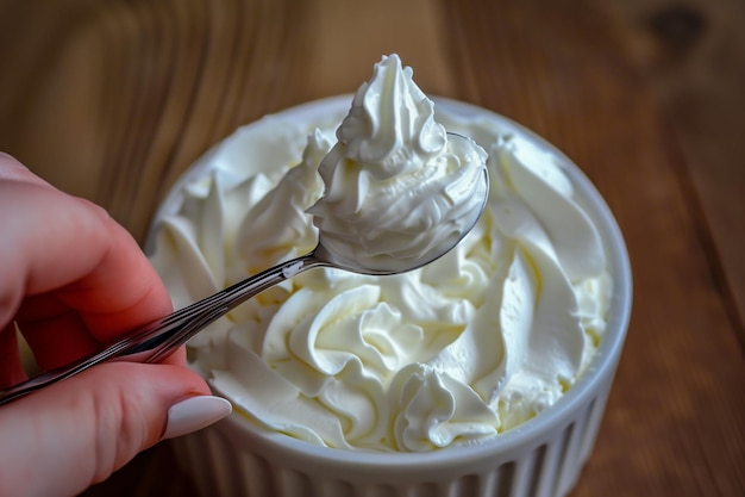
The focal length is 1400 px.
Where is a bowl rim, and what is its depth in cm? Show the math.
Position in the image: (514, 434)
Edges: (146, 244), (618, 352)
Span in pixels = sqrt((618 - 146)^2 + (352 - 244)^2) = 484 px
Real span: about 10.6 cm
Depth = focal length * real span / span in pixels = 1400 * 10.6 / 484 = 30.7 cm
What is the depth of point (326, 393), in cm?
30.3
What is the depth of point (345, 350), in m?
0.31
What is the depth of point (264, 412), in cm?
30.2
